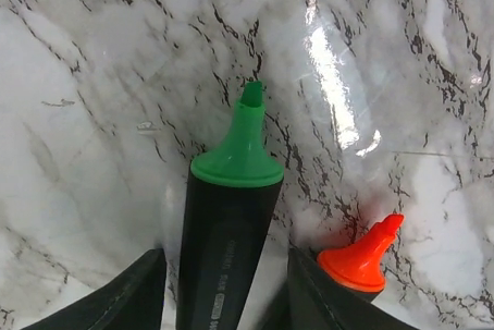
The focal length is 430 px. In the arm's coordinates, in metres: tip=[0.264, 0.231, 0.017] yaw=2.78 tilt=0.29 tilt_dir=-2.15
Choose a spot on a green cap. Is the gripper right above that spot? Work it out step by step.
Green cap: at (242, 162)
Going straight down, the gripper lands at: (226, 259)
Error right in the image ≈ 0.006 m
Error up in the image ≈ 0.044 m
Image right, in the arm's axes = (cos(yaw), sin(yaw)) = (cos(2.78), sin(2.78)) = (-0.935, 0.354)
Image up, in the arm's axes = (-sin(yaw), cos(yaw)) = (-0.354, -0.935)
Move = error right · image right + error up · image up = 0.006 · (-0.935, 0.354) + 0.044 · (-0.354, -0.935) = (-0.021, -0.039) m
New position = tip + move = (0.264, 0.231) + (-0.021, -0.039) = (0.243, 0.192) m
Distance to move = √((-0.021)² + (-0.039)²) = 0.044 m
Lined up (within 0.02 m)? 0.044 ≥ 0.02, so no
